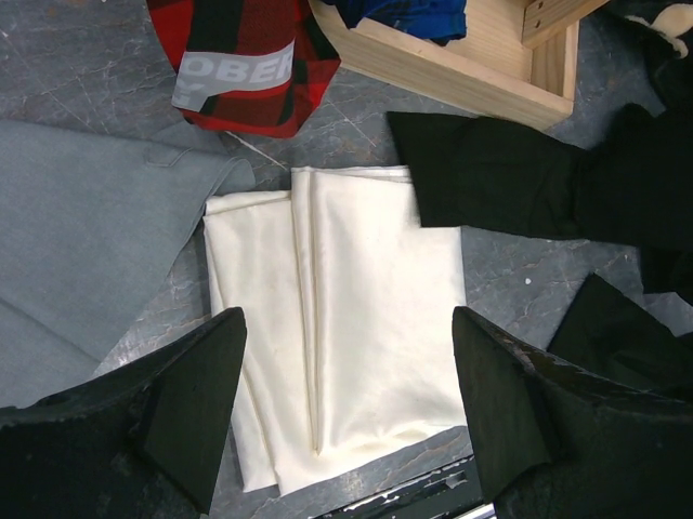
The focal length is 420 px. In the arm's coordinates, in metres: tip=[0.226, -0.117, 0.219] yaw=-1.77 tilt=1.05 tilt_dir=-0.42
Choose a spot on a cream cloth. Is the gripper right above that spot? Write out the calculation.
Cream cloth: at (348, 291)
Going straight down, the gripper lands at: (261, 314)
Error right in the picture ≈ 0.070 m
Error up in the picture ≈ 0.018 m
Picture right, in the arm's axes = (cos(yaw), sin(yaw)) = (cos(-1.77), sin(-1.77)) = (-0.198, -0.980)
Picture up, in the arm's axes = (-sin(yaw), cos(yaw)) = (0.980, -0.198)
Move = error right × picture right + error up × picture up = 0.070 × (-0.198, -0.980) + 0.018 × (0.980, -0.198) = (0.004, -0.072) m
Goal = tip + move = (0.226, -0.117) + (0.004, -0.072) = (0.230, -0.189) m
Length of the move = √(0.004² + (-0.072)²) = 0.072 m
Lined up (within 0.02 m)? 0.072 ≥ 0.02, so no
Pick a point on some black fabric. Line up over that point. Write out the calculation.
Black fabric: at (489, 173)
Going straight down, the gripper lands at: (261, 314)
Error right in the picture ≈ 0.216 m
Error up in the picture ≈ 0.133 m
Picture right, in the arm's axes = (cos(yaw), sin(yaw)) = (cos(-1.77), sin(-1.77)) = (-0.198, -0.980)
Picture up, in the arm's axes = (-sin(yaw), cos(yaw)) = (0.980, -0.198)
Move = error right × picture right + error up × picture up = 0.216 × (-0.198, -0.980) + 0.133 × (0.980, -0.198) = (0.088, -0.238) m
Goal = tip + move = (0.226, -0.117) + (0.088, -0.238) = (0.314, -0.355) m
Length of the move = √(0.088² + (-0.238)²) = 0.254 m
Lined up before moving (within 0.02 m)? 0.254 ≥ 0.02, so no
